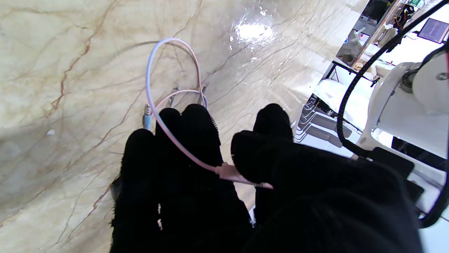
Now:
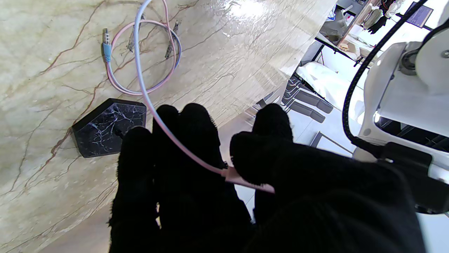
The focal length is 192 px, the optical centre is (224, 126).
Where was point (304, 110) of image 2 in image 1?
[321, 134]
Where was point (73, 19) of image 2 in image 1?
[123, 103]
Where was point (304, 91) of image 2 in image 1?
[320, 115]
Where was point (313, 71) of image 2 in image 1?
[328, 89]
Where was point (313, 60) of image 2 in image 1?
[327, 77]
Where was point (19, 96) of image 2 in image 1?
[75, 167]
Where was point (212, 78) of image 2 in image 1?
[232, 120]
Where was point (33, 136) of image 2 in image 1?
[81, 196]
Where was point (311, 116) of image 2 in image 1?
[329, 141]
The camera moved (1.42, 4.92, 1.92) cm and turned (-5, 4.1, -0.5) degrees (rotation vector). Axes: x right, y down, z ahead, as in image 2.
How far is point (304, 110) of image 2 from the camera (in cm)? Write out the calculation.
Match in image 1: (321, 134)
Lens distortion: small
With the camera's turn undone = (321, 134) rotated by (5, -4.1, 0.5) degrees = (304, 118)
Disparity in y = 118 - 110 = 8 px, too small to triangulate
Depth: about 110.6 cm
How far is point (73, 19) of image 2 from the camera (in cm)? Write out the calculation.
Match in image 1: (123, 103)
Lens distortion: small
With the camera's turn undone = (123, 103) rotated by (5, -4.1, 0.5) degrees = (103, 83)
Disparity in y = 83 - 19 = 64 px
Pixels from centre = 83 - 126 = -43 px
Depth = (focal length * move down - pixels from centre * move ahead) / disparity = (192 * 4.92 - (-43) * 1.92) / 64 = (944.64 - (-82.56)) / 64 = 1027.2 / 64 = 16.1 cm
